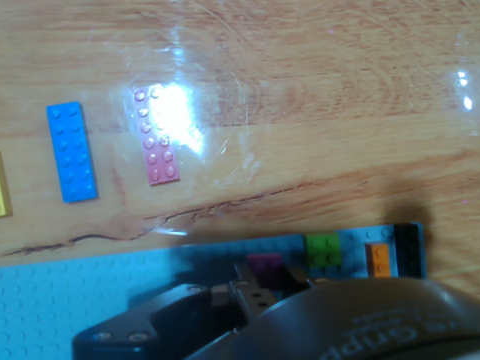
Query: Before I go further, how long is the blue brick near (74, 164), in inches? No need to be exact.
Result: 2in.
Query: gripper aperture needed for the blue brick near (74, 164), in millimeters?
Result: 16mm.
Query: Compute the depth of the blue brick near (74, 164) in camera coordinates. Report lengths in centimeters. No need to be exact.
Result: 22cm.
